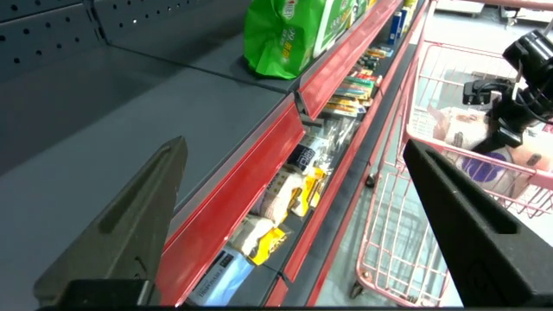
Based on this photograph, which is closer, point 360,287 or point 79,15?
point 79,15

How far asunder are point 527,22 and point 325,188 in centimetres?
398.9

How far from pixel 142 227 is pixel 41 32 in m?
0.418

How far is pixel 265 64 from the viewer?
312mm

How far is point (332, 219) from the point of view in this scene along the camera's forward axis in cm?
113.2

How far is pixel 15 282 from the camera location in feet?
0.561

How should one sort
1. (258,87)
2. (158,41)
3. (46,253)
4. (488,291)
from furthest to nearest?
(158,41)
(258,87)
(46,253)
(488,291)

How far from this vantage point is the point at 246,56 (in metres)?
0.329

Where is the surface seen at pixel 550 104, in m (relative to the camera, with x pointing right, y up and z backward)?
(0.444, 0.085, -0.450)

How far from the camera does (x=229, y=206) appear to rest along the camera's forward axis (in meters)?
0.221

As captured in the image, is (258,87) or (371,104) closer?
(258,87)

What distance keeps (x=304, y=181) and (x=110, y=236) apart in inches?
25.21

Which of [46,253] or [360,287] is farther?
[360,287]

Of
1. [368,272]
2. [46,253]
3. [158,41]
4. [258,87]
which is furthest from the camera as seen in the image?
[368,272]

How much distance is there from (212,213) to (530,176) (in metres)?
0.599

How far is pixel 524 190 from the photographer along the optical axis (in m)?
0.545

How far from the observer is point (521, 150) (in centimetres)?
52.0

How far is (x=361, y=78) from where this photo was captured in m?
1.141

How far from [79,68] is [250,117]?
27.3cm

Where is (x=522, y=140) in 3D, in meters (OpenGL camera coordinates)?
(0.445, 0.032, -0.502)

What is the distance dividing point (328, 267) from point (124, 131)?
92.0 centimetres

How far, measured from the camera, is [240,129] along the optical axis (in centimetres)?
25.7

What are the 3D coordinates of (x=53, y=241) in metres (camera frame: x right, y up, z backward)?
(-0.150, -0.056, -0.191)
